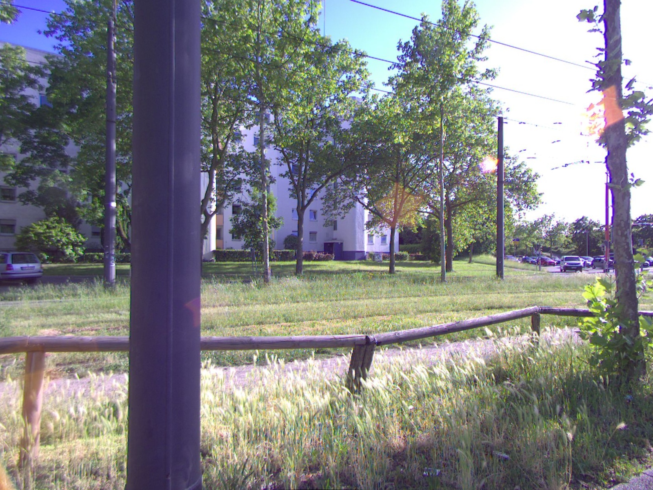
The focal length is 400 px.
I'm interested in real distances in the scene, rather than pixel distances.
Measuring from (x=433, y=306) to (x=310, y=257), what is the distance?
107 feet

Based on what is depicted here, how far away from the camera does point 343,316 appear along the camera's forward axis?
841cm

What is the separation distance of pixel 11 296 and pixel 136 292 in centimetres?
391

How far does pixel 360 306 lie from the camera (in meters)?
9.57

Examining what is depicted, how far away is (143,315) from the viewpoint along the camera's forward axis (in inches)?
296

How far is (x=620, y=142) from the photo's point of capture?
4.32m

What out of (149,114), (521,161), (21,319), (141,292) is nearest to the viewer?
(149,114)

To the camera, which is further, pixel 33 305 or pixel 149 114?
pixel 33 305

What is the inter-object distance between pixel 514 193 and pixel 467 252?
21219 millimetres

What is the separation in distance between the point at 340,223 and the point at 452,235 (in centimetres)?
1553

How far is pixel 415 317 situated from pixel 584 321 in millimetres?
3775

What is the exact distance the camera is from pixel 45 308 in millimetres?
9047

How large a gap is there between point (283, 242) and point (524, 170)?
2874 cm

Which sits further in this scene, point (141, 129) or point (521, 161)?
point (521, 161)

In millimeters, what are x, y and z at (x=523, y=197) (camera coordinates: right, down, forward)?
(15363, -3590, 31419)

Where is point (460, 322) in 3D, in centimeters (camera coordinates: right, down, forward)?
(259, 144, 773)

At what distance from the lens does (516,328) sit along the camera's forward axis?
24.8ft

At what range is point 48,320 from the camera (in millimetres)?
7656

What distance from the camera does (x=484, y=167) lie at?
29274 mm

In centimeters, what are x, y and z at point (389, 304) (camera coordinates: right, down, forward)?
(158, 141, 999)

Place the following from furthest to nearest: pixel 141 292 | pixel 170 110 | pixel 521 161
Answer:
pixel 521 161
pixel 141 292
pixel 170 110

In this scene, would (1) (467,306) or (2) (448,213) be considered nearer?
(1) (467,306)

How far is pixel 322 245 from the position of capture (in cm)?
5392
